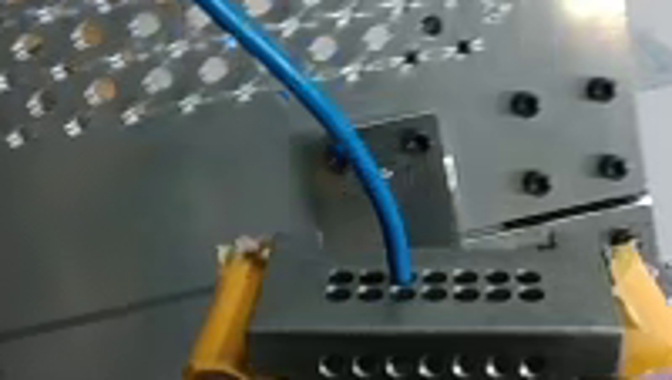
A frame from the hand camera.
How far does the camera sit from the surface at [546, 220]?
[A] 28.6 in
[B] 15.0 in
B
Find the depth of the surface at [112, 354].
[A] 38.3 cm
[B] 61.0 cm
A
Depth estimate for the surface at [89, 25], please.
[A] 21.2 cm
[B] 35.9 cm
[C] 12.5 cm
B
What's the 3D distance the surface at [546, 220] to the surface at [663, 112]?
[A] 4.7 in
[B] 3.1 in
B
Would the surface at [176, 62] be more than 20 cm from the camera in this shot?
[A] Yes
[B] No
A
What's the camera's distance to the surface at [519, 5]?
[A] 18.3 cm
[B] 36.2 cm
B
